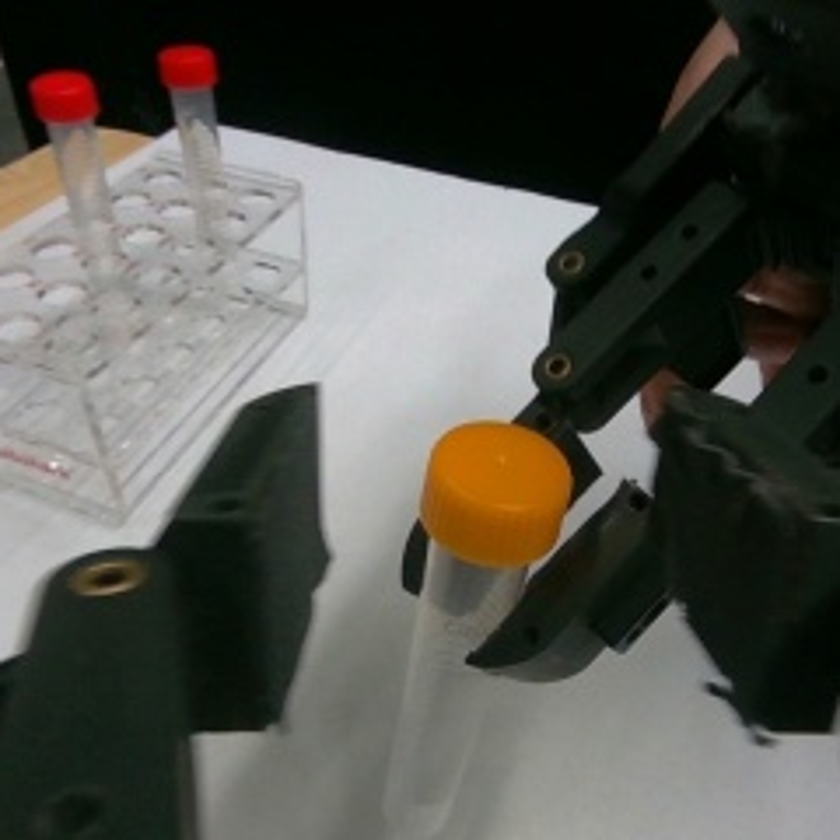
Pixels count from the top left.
Were this image turned on its side clockwise, would the smooth round orange cap at column 495, row 502 be shown above or below the red cap at column 61, row 89?
=> Below
Tearing strips off a print of this image starting at its bottom, which of the smooth round orange cap at column 495, row 502 or the red cap at column 61, row 89 is torn away first?
=> The smooth round orange cap
If the column index for the red cap at column 61, row 89 were accidentally copied from the smooth round orange cap at column 495, row 502, would it be too small or too large, with columns numbered left to right?
=> Too large
When a scanner sweeps this picture from top to bottom, does it reach the red cap at column 61, row 89 later than the smooth round orange cap at column 495, row 502?
=> No
